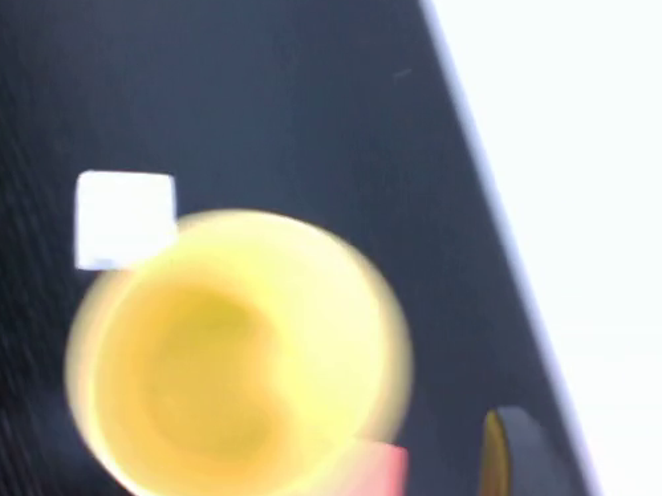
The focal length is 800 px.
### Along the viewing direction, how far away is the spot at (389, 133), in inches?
14.6

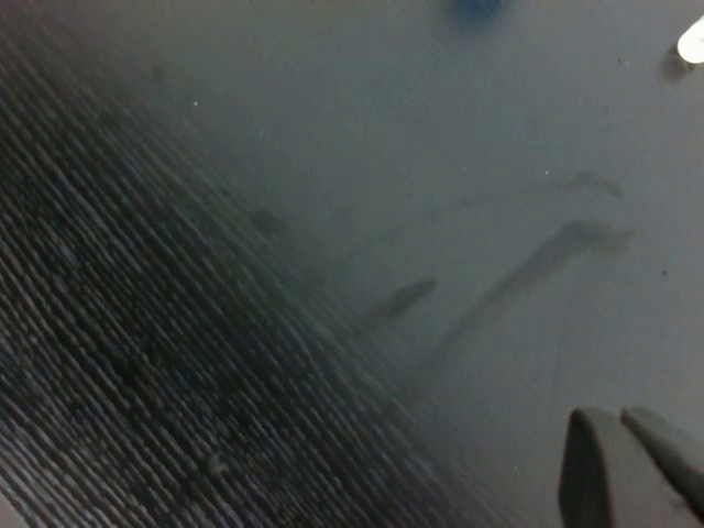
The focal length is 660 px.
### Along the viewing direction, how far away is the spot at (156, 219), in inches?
10.2

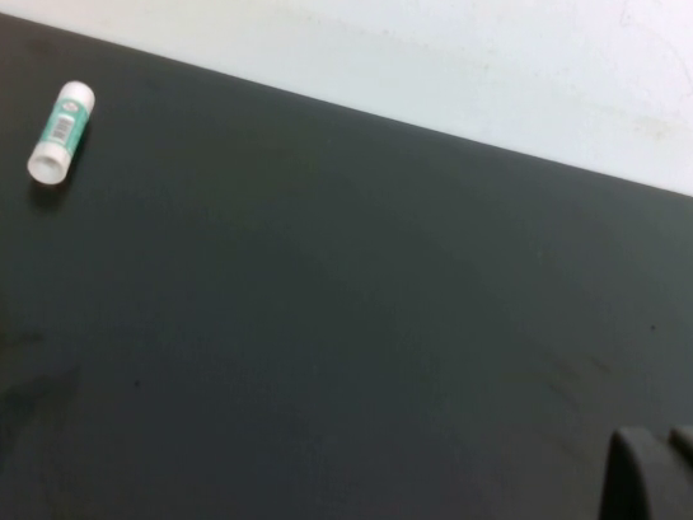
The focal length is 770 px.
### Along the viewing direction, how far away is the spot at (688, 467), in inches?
3.9

